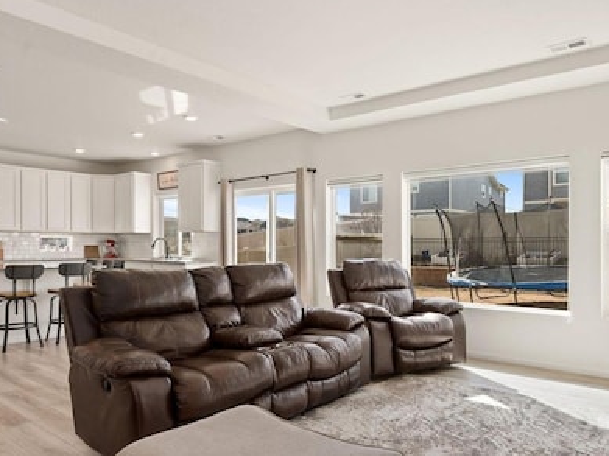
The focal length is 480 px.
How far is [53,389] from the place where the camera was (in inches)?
152

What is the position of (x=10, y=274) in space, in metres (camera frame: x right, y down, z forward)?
(-3.07, 0.52, 5.50)

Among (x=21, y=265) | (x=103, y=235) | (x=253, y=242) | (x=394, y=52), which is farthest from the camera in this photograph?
(x=103, y=235)

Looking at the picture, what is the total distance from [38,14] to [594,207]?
4.24 metres

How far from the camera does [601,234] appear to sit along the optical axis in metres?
3.85

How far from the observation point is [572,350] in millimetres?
3923

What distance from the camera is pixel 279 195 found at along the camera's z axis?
264 inches

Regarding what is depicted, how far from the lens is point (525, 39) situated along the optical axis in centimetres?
343

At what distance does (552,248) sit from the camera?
4335 mm

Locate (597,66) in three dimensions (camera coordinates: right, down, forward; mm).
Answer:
(2244, -1237, 3532)

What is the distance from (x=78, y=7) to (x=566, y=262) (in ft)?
13.8

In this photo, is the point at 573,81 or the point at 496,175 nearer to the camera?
the point at 573,81

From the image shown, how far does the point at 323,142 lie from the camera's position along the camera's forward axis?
6.05m

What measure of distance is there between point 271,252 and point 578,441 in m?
4.84

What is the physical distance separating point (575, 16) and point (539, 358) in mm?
2820

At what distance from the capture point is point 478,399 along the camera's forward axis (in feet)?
10.6

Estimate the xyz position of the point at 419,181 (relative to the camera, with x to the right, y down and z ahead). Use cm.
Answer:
(129, -51, 527)

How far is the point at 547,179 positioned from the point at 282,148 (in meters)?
3.39

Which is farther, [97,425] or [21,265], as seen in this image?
[21,265]

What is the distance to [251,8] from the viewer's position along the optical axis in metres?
3.18

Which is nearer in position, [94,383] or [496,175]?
[94,383]

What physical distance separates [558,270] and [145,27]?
390 centimetres

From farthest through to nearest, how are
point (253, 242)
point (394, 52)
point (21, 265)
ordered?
point (253, 242), point (21, 265), point (394, 52)
